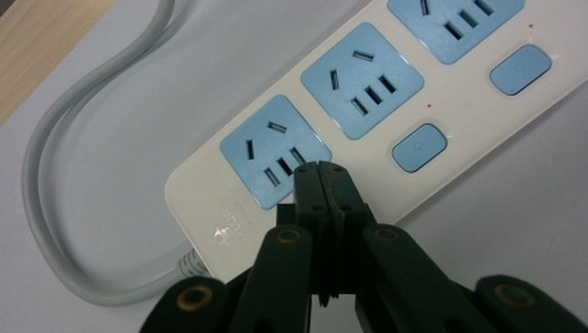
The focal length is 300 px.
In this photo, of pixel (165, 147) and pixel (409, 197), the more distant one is pixel (165, 147).
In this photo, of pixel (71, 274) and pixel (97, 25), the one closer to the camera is pixel (71, 274).
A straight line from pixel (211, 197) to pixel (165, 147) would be 2.4 inches long.
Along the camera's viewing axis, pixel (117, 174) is 6.6 inches out.
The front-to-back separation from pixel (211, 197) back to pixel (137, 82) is 2.0 inches.
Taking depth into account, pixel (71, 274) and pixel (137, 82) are 4.3 inches apart.
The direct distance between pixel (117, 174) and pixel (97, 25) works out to 3.7 inches.
